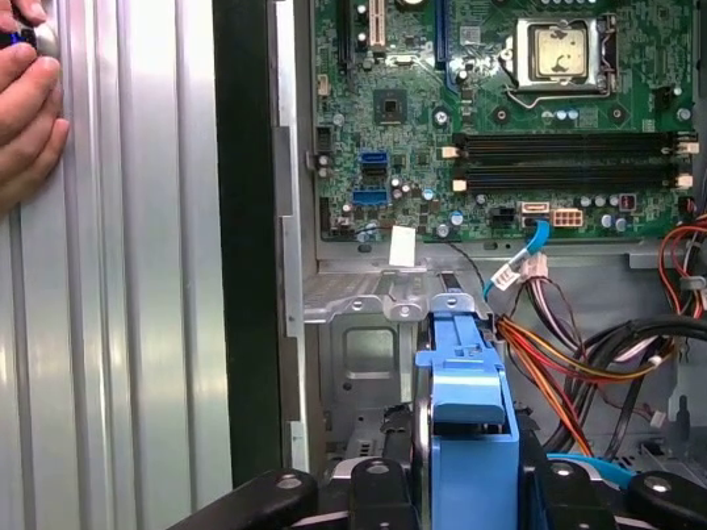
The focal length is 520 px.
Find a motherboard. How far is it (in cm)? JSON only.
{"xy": [506, 58], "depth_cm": 33.1}
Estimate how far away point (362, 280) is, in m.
0.289
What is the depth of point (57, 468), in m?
0.361
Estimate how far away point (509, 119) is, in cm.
33.3
